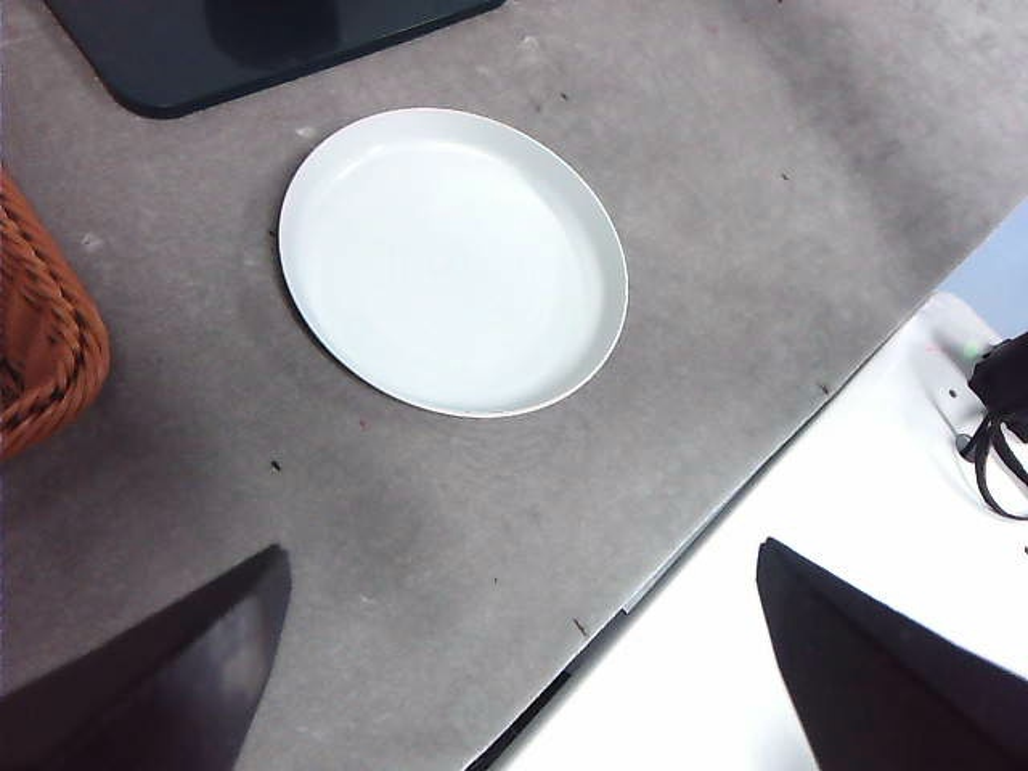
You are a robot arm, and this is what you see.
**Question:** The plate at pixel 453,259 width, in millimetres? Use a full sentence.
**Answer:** In reality, the plate at pixel 453,259 is 187 millimetres wide.

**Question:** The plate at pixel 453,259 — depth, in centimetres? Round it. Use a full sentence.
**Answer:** From the viewpoint of this photo, the plate at pixel 453,259 is 39 centimetres away.

